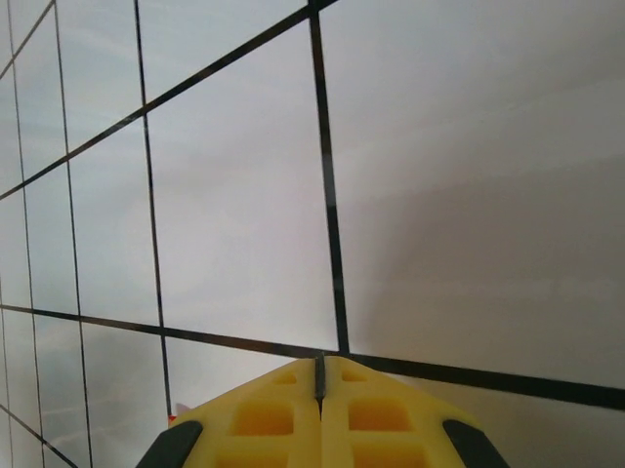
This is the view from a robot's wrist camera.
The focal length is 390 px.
Compute the depth of pixel (x=445, y=78) in camera coordinates. Measure in cm. Roughly is fine. 9 centimetres
What's the camera depth reading for pixel (x=147, y=125) (cm)? Roughly is fine. 17 centimetres
Depth estimate for pixel (x=615, y=232), please. Measure in cm. Roughly is fine. 7 centimetres
